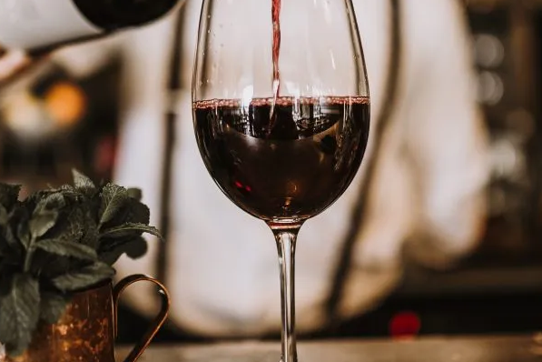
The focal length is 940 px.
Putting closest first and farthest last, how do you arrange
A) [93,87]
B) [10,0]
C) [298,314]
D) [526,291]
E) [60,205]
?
[60,205] < [10,0] < [298,314] < [526,291] < [93,87]

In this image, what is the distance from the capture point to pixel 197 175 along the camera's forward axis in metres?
2.12

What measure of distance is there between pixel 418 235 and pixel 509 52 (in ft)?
3.17

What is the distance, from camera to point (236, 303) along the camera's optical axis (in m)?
2.12

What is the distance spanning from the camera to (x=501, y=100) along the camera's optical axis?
9.68ft

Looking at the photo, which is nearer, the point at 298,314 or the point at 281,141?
the point at 281,141

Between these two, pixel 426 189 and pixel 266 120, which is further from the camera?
pixel 426 189

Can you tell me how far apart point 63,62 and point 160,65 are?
258 millimetres

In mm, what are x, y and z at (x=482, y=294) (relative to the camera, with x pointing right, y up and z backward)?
(582, -311, -2594)

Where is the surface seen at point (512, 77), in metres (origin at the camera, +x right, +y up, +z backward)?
(0.77, 0.33, -2.97)

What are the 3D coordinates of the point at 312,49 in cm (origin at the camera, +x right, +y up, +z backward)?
(3, 10, -71)

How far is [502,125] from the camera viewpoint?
2.92 m

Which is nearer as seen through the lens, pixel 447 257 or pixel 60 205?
pixel 60 205

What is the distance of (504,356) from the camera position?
90 centimetres

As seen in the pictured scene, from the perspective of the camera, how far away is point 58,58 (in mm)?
1878

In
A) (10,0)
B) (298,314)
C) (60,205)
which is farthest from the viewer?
(298,314)

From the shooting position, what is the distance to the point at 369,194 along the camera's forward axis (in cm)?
213

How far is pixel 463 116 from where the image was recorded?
7.31 feet

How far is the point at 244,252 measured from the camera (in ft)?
6.93

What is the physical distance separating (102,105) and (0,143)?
1.14 feet

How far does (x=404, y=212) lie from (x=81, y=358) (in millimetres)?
1676

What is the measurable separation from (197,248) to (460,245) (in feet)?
2.05

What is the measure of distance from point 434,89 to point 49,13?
54.3 inches
